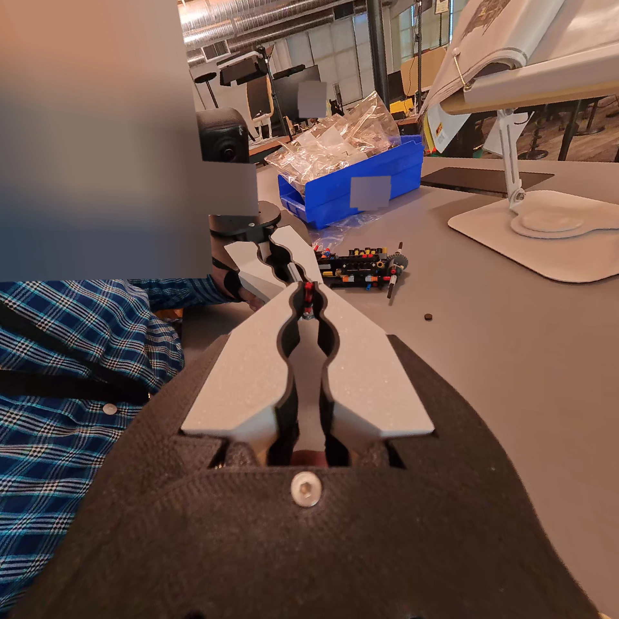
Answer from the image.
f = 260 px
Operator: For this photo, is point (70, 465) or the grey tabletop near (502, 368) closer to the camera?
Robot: Point (70, 465).
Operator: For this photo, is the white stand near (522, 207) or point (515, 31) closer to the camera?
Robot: Point (515, 31).
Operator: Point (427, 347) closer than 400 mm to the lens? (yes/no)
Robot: Yes.
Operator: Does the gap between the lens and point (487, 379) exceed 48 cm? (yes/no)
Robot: No.
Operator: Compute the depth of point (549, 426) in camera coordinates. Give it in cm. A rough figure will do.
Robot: 18 cm.
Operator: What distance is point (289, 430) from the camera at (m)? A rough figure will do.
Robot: 0.23 m.
